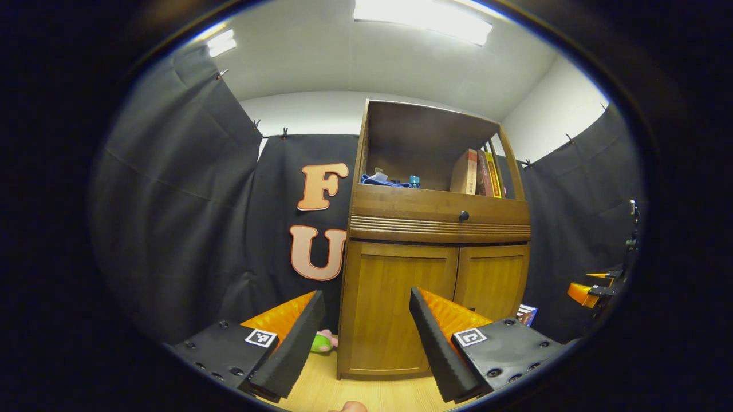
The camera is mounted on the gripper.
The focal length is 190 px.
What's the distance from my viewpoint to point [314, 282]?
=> 34.1 in
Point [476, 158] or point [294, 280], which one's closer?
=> point [476, 158]
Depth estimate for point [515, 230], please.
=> 16.4 in
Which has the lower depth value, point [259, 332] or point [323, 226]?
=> point [259, 332]
